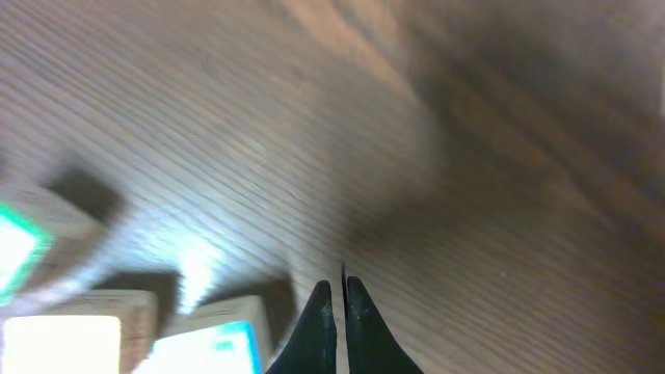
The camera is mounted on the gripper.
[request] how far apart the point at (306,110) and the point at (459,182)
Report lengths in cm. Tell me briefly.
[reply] Estimated: 7.5 centimetres.
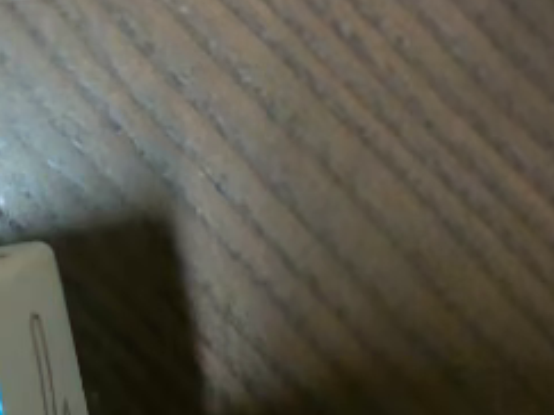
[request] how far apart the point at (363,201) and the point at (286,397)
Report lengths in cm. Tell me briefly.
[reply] Estimated: 2.6 centimetres.
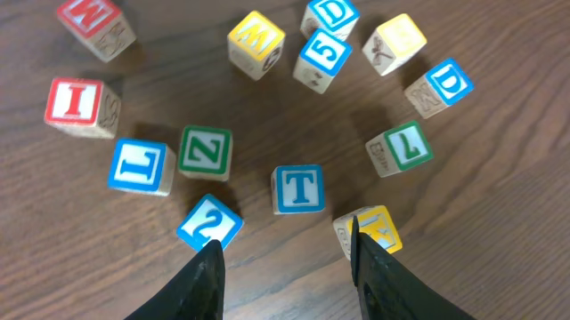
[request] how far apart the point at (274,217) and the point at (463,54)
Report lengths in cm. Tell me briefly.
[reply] Estimated: 22.5 centimetres.
